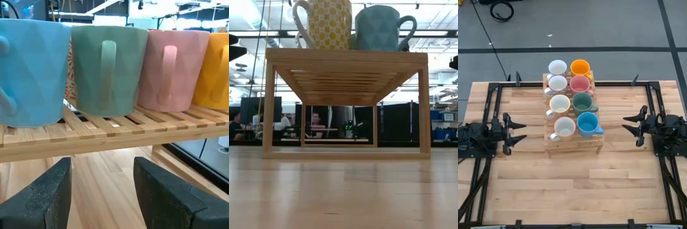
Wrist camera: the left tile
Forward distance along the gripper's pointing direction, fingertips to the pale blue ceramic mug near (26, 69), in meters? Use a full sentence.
The remaining forward travel before the fingers are even with the pale blue ceramic mug near (26, 69) is 0.114 m.
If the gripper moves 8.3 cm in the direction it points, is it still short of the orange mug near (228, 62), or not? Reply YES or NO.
YES.
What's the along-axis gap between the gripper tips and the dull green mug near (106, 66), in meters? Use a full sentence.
The axial distance from the jaws to the dull green mug near (106, 66) is 0.140 m.
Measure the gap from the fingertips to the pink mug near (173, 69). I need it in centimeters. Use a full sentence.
From the end effector fingertips to the pink mug near (173, 69) it is 19.5 cm.
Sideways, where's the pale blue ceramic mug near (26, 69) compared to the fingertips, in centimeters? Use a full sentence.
Measured left/right from the fingertips, the pale blue ceramic mug near (26, 69) sits 6.2 cm left.
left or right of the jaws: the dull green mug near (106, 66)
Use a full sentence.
From the hand's current position, the dull green mug near (106, 66) is to the right.
